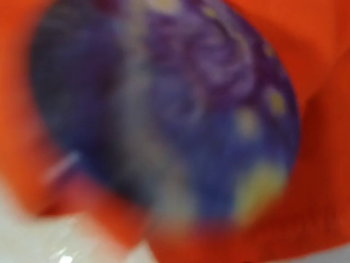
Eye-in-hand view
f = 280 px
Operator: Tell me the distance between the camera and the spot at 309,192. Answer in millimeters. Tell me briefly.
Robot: Around 88 mm.
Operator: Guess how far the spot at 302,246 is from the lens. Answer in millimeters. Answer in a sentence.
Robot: It's 93 mm away.
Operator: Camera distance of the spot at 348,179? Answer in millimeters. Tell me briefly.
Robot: Maybe 84 mm.
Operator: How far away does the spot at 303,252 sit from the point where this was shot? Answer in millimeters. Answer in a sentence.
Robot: I'd say 93 mm.
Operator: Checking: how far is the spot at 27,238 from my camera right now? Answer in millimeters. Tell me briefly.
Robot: Approximately 124 mm.
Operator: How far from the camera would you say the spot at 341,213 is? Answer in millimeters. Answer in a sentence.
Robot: It's roughly 87 mm from the lens.
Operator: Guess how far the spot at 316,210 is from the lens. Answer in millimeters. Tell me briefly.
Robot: 88 mm or so.
